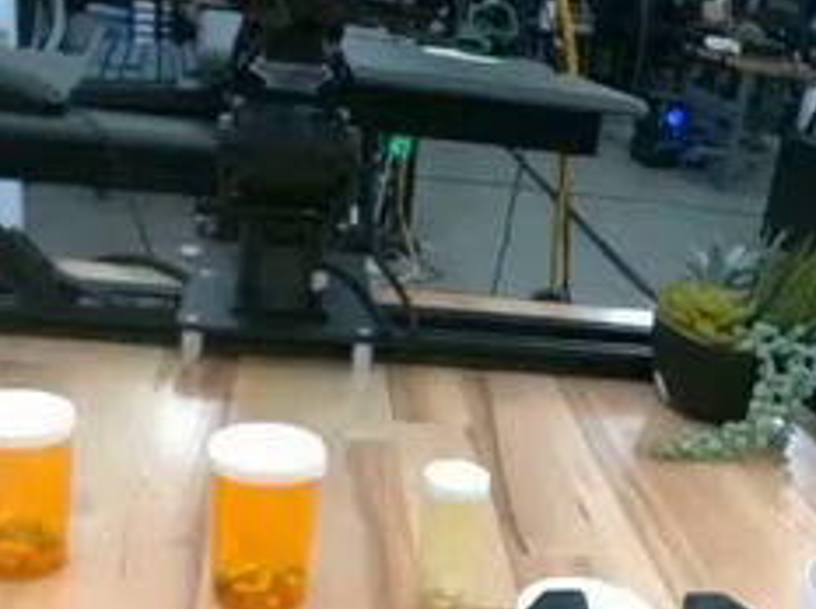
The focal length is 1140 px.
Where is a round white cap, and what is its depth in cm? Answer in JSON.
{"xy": [260, 453], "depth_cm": 44.1}
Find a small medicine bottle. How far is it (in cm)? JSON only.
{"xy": [457, 484], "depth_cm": 45.3}
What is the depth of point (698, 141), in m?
5.171
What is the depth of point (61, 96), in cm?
111.5
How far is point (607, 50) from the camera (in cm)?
510.2
